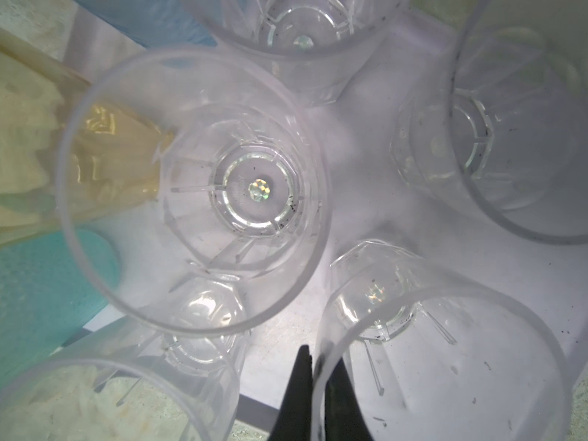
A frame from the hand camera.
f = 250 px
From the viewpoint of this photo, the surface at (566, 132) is 14.4 centimetres away.
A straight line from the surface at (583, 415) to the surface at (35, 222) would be 35.4 centimetres long.
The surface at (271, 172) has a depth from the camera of 16.3 centimetres.
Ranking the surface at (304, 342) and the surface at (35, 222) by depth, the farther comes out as the surface at (304, 342).
